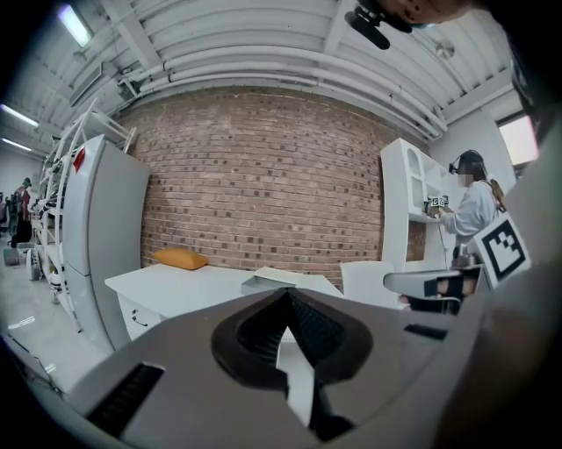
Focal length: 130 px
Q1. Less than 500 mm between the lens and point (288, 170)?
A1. no

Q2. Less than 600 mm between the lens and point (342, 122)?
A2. no

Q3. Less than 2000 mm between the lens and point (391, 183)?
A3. yes

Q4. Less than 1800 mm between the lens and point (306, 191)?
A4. yes

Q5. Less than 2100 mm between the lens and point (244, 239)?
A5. yes

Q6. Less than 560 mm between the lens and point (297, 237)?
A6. no

